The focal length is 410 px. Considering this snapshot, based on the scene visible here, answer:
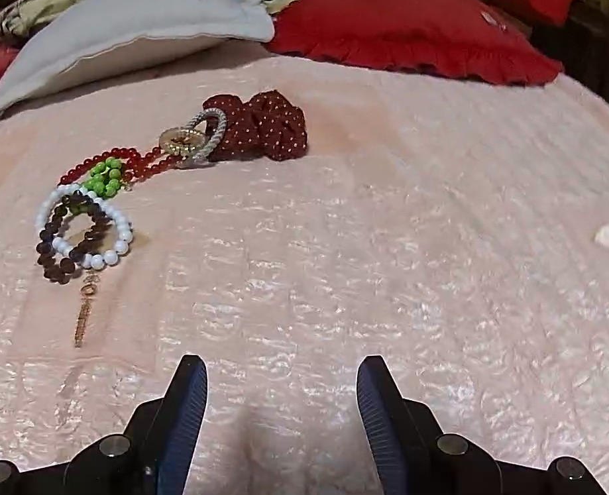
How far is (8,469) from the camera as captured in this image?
0.186 feet

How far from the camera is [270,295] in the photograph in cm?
22.4

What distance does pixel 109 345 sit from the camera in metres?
0.20

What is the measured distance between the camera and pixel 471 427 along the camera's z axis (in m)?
0.17

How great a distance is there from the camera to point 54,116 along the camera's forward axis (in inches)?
16.64

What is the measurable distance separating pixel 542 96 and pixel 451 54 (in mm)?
123

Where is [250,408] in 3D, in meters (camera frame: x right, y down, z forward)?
(-0.024, 0.074, 0.177)

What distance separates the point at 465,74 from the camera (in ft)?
1.38

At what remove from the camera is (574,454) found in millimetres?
146

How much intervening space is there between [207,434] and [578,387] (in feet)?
0.62

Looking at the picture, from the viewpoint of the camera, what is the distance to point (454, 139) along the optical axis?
1.095ft

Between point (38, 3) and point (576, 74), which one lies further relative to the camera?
point (576, 74)

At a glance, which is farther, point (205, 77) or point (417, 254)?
point (205, 77)

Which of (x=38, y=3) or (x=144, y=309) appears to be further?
(x=38, y=3)

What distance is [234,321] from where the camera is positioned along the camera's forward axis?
0.698 ft

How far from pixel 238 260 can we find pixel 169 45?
33.2cm

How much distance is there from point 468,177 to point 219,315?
21.0cm

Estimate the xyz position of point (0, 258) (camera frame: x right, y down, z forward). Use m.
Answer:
(-0.235, 0.007, 0.254)

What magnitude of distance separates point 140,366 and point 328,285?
111 millimetres

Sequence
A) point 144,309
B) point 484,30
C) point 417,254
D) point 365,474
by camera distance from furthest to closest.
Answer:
point 484,30 → point 417,254 → point 144,309 → point 365,474

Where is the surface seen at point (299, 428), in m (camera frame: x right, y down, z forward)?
(-0.001, 0.081, 0.170)

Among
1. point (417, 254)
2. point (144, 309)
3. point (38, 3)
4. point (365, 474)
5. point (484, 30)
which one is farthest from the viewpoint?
point (38, 3)
